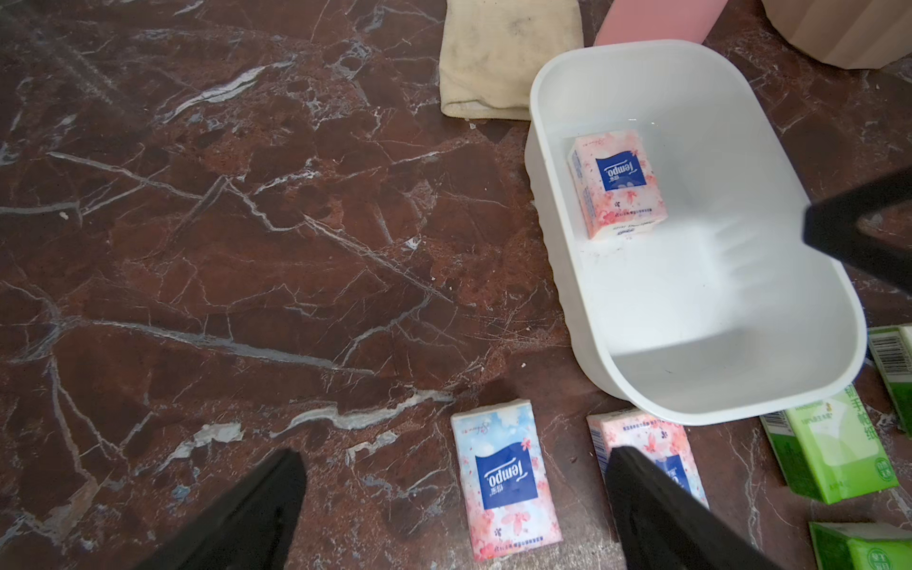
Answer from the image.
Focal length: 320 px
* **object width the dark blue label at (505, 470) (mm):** 32
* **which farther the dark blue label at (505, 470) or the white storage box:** white storage box
